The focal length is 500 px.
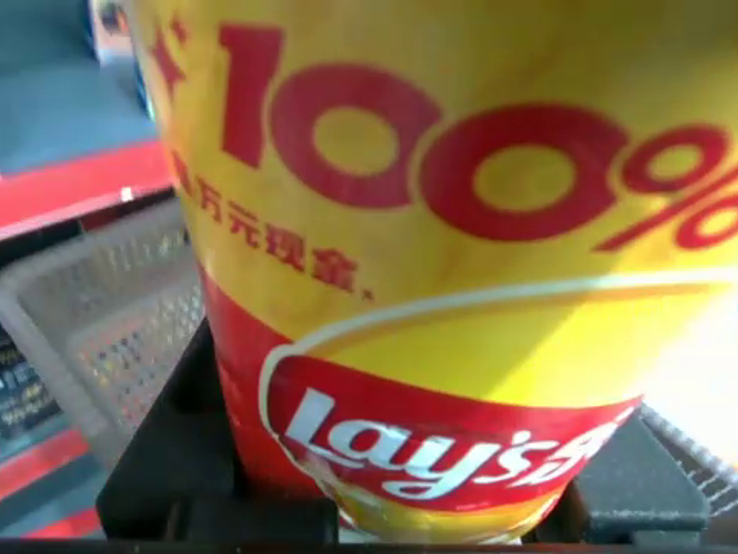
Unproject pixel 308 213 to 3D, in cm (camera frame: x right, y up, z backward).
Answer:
(-0.5, 0.6, -4.4)

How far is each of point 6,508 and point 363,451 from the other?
0.712m

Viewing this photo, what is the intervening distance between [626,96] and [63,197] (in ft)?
1.326

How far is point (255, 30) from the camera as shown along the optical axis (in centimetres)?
3.7

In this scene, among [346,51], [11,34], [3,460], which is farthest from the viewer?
[3,460]

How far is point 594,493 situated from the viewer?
3.04 inches

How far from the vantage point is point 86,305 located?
15.91 inches

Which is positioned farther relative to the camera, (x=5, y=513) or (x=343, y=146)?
(x=5, y=513)

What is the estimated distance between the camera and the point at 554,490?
0.235ft

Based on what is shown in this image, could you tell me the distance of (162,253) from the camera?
1.449 ft

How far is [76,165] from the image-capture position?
0.351 meters

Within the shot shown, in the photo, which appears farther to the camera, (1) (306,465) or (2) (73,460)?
(2) (73,460)

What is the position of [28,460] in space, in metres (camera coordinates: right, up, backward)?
(-0.411, -0.222, -0.583)

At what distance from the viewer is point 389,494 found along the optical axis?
0.069 m

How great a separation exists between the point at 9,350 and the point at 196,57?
26.46 inches

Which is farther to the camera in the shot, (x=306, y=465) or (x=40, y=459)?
(x=40, y=459)

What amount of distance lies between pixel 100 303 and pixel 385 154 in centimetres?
43.9

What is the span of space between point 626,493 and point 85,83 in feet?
1.541

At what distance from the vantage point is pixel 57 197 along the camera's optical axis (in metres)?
0.354

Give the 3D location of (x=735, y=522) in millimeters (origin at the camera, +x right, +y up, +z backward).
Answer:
(284, -190, -407)

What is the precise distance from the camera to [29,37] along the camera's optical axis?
419 mm

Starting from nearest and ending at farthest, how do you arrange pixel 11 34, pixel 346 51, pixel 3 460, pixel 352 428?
pixel 346 51
pixel 352 428
pixel 11 34
pixel 3 460
